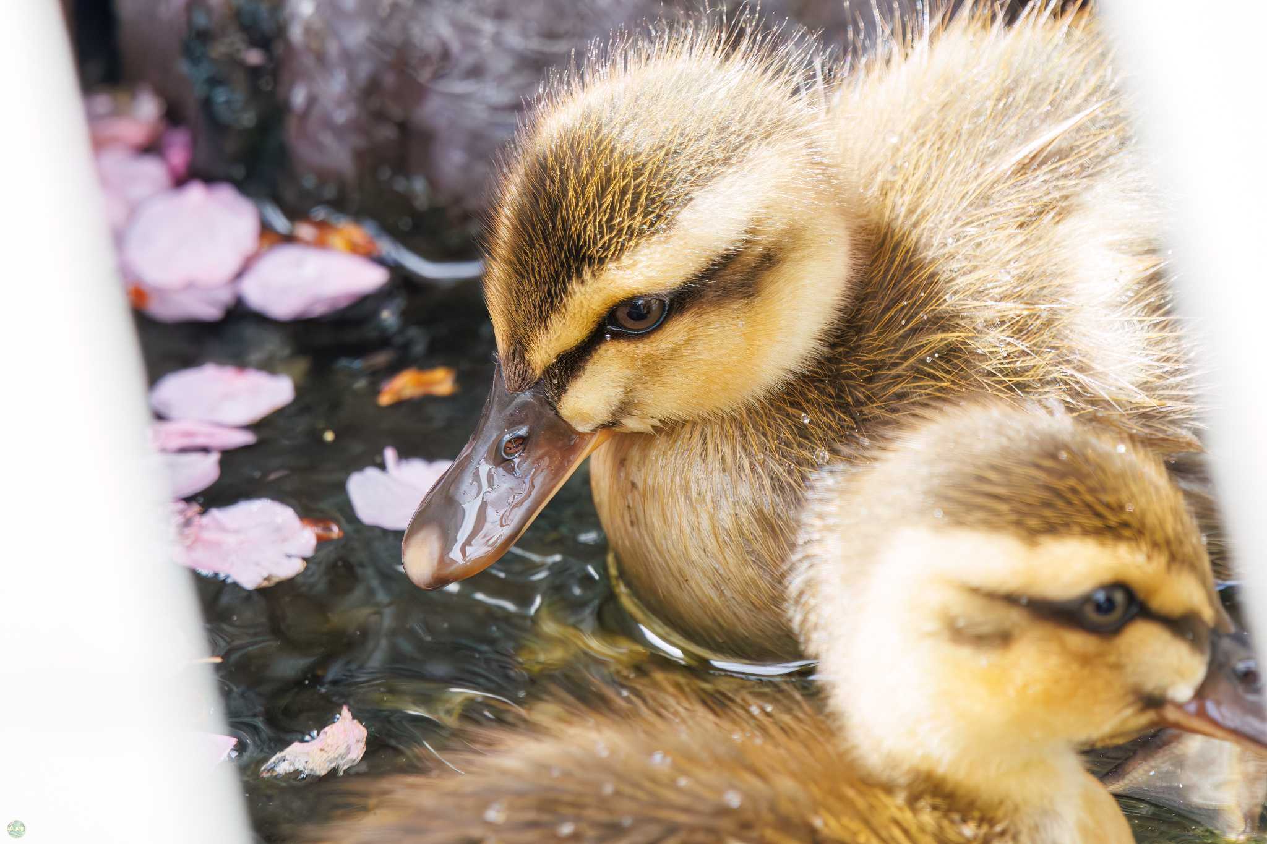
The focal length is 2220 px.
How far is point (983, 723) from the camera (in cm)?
16.5
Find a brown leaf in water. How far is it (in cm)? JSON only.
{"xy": [418, 385], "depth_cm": 23.2}
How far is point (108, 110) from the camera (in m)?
0.271
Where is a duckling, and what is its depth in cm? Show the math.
Position in the image: (795, 289)
Edge pixels: (408, 529), (1130, 137)
Span in pixels = sqrt((1130 - 408)^2 + (529 - 137)^2) = 822 px
True span: about 7.1 cm
Depth = focal length * true span / span in pixels = 2220 * 7.1 / 822 = 19.2 cm
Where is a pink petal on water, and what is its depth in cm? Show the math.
Position in the image: (308, 281)
Edge pixels: (241, 287), (389, 274)
Span in pixels = sqrt((389 - 241)^2 + (287 - 274)^2) = 149 px
True span: about 1.7 cm
Depth = focal length * true span / span in pixels = 2220 * 1.7 / 149 = 25.3 cm
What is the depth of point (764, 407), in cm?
19.1
